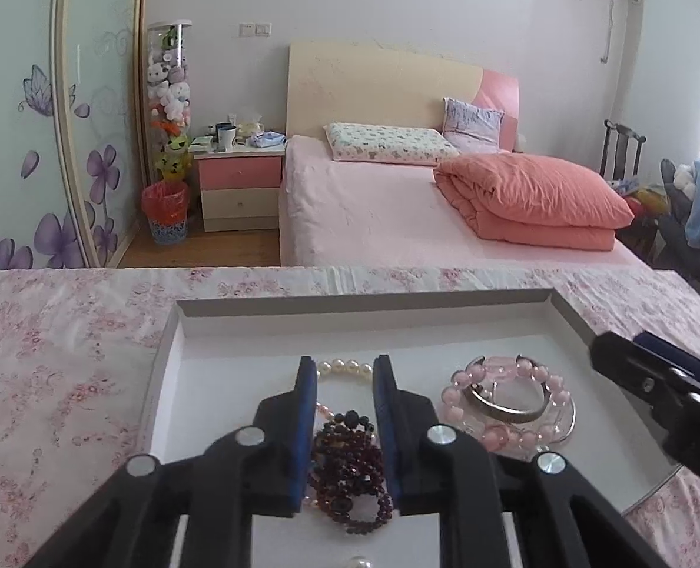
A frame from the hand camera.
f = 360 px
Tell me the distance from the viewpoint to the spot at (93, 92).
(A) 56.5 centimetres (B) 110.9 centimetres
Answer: (B)
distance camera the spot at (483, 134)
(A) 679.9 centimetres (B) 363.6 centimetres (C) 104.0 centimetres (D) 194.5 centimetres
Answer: (D)
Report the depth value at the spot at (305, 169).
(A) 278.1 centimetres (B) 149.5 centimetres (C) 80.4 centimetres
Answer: (B)
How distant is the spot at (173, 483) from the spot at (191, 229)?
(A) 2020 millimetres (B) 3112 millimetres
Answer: (A)
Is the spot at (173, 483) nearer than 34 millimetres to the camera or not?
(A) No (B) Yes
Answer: (A)
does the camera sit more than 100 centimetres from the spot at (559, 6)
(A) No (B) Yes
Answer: (B)
